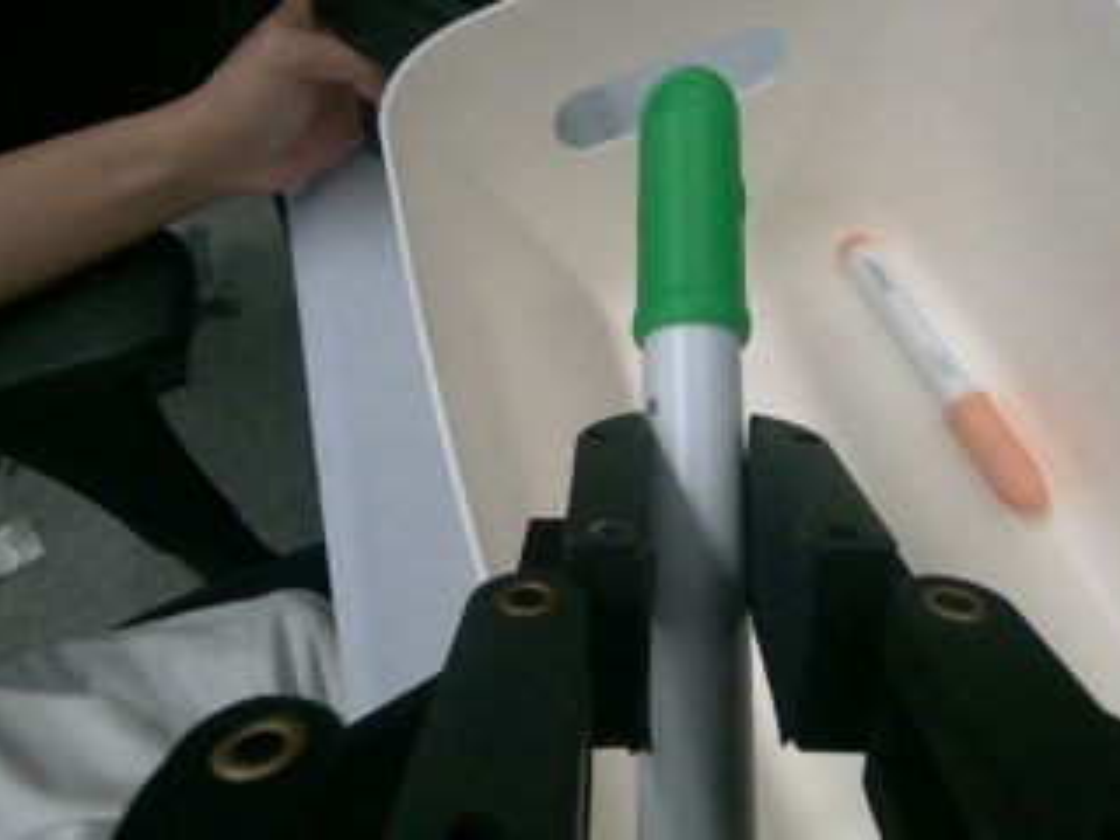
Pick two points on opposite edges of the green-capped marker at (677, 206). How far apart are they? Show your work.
Actual size ≈ 1.8 cm
Endpoints: (638, 206), (743, 206)
Size in pixels = 743 - 638 = 105 px
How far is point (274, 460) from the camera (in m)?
1.147
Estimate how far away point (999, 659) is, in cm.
6.1
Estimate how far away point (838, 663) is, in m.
0.075
